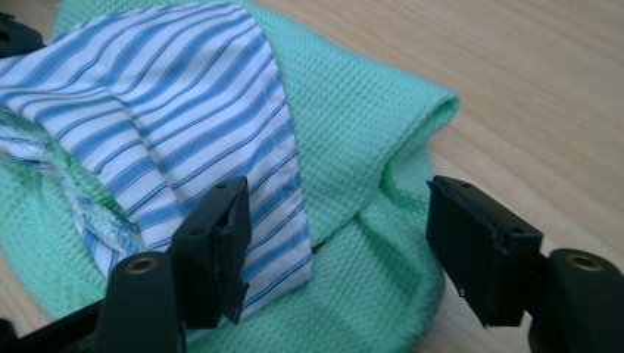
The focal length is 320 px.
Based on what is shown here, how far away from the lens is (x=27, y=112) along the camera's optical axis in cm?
8.9

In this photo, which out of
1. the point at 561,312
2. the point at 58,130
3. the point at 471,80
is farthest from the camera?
the point at 471,80

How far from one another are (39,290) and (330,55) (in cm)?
11.9

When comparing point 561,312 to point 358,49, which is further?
point 358,49

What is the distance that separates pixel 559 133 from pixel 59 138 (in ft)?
0.593

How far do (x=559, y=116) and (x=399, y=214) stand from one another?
92 millimetres

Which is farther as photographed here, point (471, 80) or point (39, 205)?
point (471, 80)

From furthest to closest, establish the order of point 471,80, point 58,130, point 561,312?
point 471,80
point 58,130
point 561,312

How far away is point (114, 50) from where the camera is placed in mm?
106

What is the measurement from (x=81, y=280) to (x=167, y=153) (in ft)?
0.149

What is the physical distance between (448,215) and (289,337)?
2.30 inches

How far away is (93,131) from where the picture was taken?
0.296ft

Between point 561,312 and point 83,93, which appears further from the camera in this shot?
point 83,93

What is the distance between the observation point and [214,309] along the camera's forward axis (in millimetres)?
62

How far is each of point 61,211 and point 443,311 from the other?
4.98 inches

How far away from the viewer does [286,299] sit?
0.325ft

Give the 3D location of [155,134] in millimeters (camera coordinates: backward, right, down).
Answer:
(-102, -50, -13)

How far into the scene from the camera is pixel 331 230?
0.105m

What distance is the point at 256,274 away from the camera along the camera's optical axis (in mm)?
95

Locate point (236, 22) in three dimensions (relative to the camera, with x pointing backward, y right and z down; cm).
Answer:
(-11.9, -2.8, -5.7)

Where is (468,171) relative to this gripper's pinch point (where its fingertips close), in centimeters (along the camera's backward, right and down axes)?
(-1.3, 5.3, -0.8)

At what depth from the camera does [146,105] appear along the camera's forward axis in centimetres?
10.5

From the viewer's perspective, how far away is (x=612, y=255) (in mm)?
113

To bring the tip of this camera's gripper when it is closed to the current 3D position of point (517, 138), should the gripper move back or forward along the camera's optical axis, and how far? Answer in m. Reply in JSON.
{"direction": "forward", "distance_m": 0.020}

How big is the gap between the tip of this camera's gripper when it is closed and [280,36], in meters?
0.063

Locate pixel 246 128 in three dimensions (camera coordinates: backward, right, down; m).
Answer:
(-0.107, -0.022, -0.016)

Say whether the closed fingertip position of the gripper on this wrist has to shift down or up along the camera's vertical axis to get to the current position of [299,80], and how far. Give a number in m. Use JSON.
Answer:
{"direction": "up", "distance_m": 0.041}
